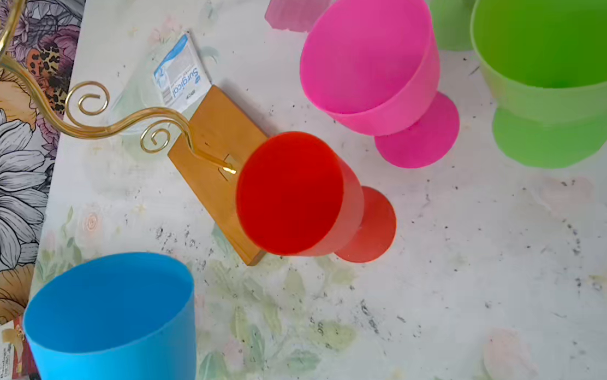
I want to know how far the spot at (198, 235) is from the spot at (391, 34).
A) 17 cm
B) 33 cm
B
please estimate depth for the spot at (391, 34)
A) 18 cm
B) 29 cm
B
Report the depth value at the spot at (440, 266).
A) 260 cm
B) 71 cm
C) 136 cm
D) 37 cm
D
